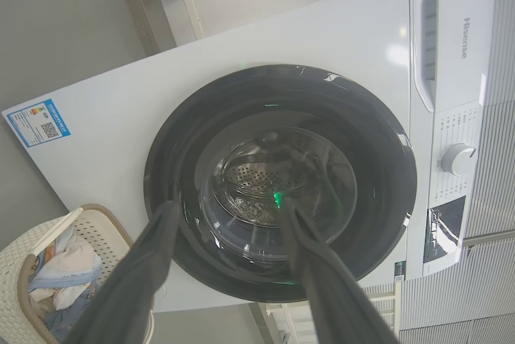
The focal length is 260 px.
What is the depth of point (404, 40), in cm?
37.4
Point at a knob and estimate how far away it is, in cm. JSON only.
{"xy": [457, 159], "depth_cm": 43.9}
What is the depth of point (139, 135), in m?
0.463
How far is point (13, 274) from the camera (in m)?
0.348
